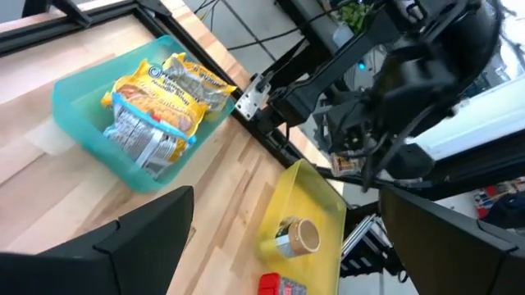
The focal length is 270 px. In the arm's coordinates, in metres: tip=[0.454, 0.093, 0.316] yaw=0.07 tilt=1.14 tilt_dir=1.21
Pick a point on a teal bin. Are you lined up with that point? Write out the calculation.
Teal bin: at (83, 118)
Going straight down, the gripper lands at: (85, 287)
Gap right in the picture ≈ -0.080 m
Gap up in the picture ≈ 0.174 m
Picture right, in the arm's axes = (cos(yaw), sin(yaw)) = (cos(0.07), sin(0.07)) = (0.998, 0.070)
Picture up, in the arm's axes = (-sin(yaw), cos(yaw)) = (-0.070, 0.998)
Move = gap right × picture right + gap up × picture up = -0.080 × (0.998, 0.070) + 0.174 × (-0.070, 0.998) = (-0.092, 0.168) m
Goal = tip + move = (0.454, 0.093) + (-0.092, 0.168) = (0.362, 0.261) m
Distance to move = √((-0.092)² + 0.168²) = 0.192 m
Lined up (within 0.02 m)? 0.192 ≥ 0.02, so no
